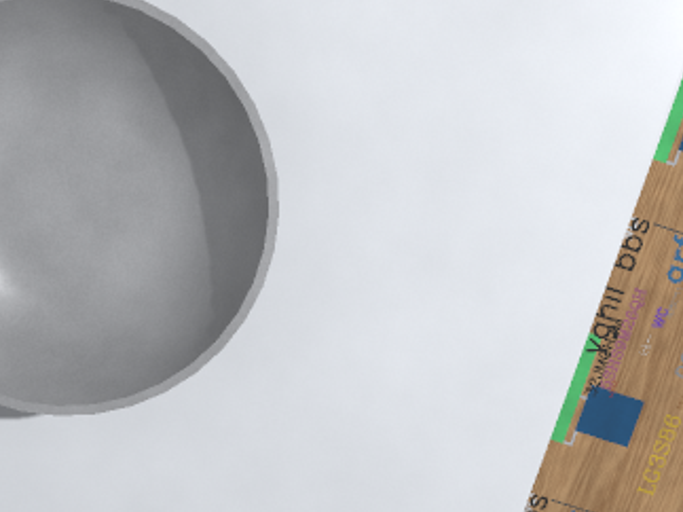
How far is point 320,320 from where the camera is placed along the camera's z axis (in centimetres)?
32.8

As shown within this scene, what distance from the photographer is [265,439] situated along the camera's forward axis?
332 mm

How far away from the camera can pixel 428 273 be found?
0.329 metres

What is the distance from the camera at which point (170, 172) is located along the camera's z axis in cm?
31.6

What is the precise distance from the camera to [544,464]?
1.302m

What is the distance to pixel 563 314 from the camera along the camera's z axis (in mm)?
333

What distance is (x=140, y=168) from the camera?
31.5 cm

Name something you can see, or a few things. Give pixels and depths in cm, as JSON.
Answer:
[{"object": "bowl", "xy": [62, 199], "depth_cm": 31.5}]
